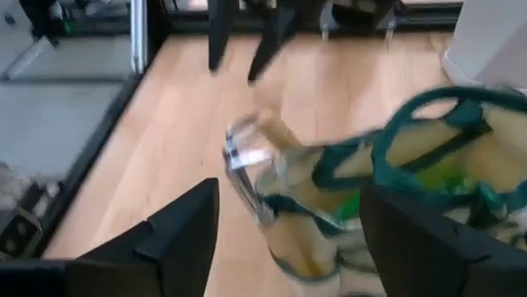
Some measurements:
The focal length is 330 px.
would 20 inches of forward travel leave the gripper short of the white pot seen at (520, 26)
no
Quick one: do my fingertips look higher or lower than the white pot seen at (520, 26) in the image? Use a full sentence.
In the image, the fingertips appear lower than the white pot seen at (520, 26).
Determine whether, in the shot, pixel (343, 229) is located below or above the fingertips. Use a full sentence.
In the shot, pixel (343, 229) is below the fingertips.
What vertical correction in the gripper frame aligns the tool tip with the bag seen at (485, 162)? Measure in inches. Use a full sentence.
The up/down offset of the bag seen at (485, 162) from the tool axis, in the gripper's own frame, is 1.7 inches down.
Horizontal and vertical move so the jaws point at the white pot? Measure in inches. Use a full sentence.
The planar move that aligns the end effector with the white pot is 10.6 inches to the right and 1.8 inches up.
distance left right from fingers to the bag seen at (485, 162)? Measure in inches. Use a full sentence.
The left-right offset of the bag seen at (485, 162) with respect to the end effector is 6.0 inches to the right.
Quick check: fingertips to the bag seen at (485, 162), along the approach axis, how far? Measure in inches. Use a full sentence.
The along-axis distance from the fingertips to the bag seen at (485, 162) works out to 4.7 inches.
